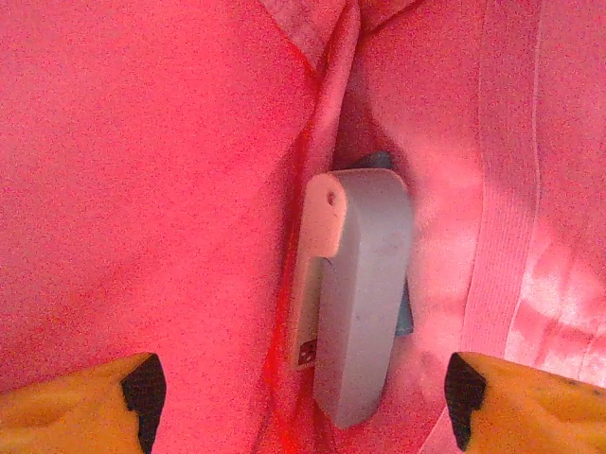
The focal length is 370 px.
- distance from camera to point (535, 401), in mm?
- Approximately 67 millimetres
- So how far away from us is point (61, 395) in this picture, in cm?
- Approximately 7.1 centimetres
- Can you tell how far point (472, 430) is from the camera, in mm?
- Approximately 80 millimetres
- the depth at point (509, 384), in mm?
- Approximately 71 millimetres
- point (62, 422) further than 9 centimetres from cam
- No
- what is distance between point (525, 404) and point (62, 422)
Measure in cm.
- Approximately 7.9 centimetres
